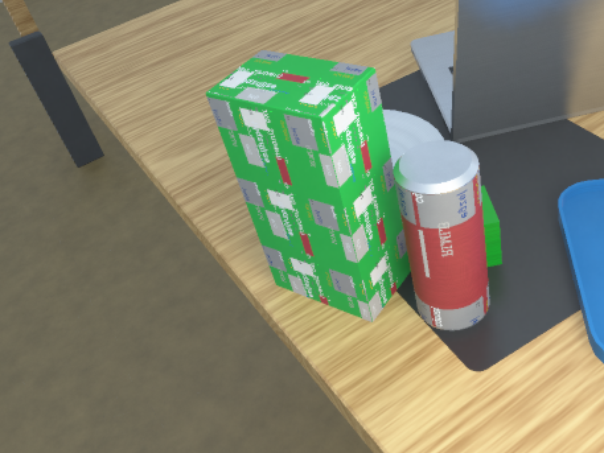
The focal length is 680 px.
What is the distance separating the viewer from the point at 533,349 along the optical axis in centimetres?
45.0

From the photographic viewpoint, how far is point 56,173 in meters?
2.204

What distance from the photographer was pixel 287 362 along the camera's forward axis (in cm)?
141.6

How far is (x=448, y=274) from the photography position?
17.14 inches

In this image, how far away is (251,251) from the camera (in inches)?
23.39

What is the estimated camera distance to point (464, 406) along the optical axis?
43.1cm

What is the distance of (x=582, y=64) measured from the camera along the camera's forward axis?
55.6cm

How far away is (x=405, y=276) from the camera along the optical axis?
20.63 inches

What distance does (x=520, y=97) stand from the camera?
0.587m

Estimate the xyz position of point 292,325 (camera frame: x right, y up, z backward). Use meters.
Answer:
(-0.006, -0.075, -0.519)
